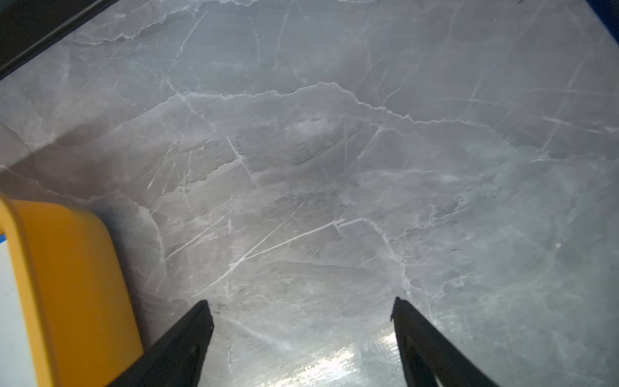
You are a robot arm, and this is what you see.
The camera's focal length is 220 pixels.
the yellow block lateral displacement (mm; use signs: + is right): -155
